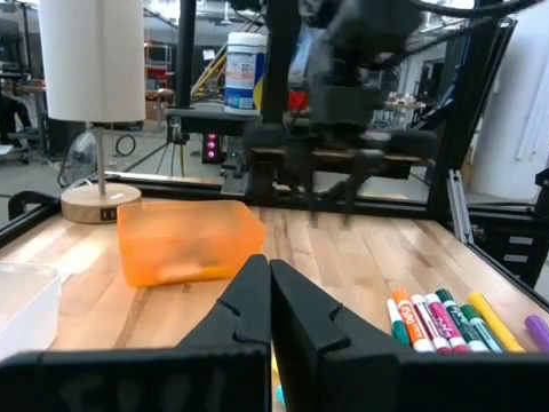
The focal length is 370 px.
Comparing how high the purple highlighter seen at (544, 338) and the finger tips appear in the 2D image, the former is lower.
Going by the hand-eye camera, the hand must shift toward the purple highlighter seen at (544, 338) down.
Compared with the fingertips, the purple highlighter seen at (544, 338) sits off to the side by 273 millimetres to the right.
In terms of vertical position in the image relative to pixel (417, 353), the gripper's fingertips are further up.
